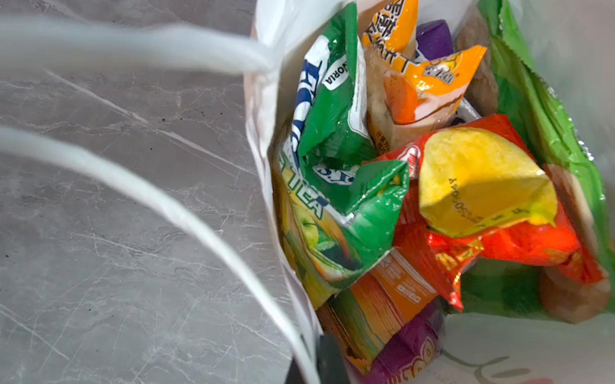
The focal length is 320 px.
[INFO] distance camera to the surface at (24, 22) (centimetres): 38.7
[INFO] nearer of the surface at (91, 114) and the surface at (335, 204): surface at (335, 204)
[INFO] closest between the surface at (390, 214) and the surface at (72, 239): surface at (390, 214)
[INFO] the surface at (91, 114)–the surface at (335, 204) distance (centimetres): 35.9
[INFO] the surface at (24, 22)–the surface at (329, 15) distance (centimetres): 43.8
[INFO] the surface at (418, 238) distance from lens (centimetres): 13.0
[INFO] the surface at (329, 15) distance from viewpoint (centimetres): 15.0
